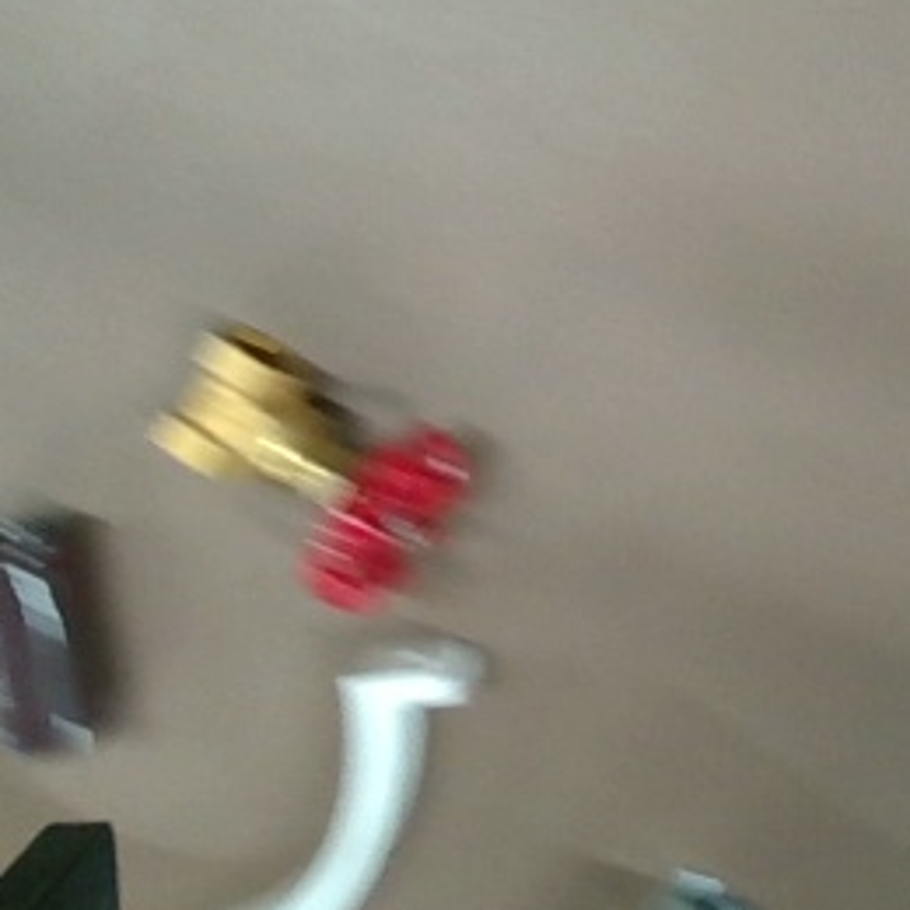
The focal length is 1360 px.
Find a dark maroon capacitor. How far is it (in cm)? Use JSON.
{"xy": [26, 568], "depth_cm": 35.8}
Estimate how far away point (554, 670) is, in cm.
37.2
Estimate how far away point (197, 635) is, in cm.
38.0
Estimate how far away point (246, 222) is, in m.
0.356
